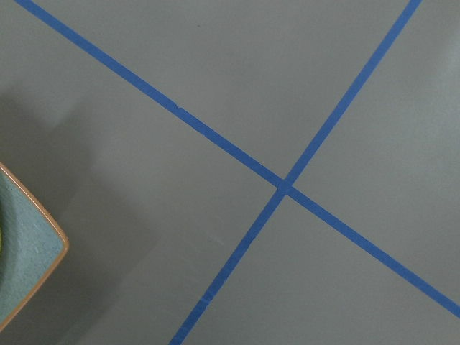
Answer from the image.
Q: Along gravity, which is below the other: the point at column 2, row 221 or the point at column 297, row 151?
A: The point at column 297, row 151.
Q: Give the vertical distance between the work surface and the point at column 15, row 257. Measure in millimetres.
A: 47 mm.
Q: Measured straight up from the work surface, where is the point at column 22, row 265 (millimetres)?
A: 51 mm.
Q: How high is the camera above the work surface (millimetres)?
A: 334 mm.
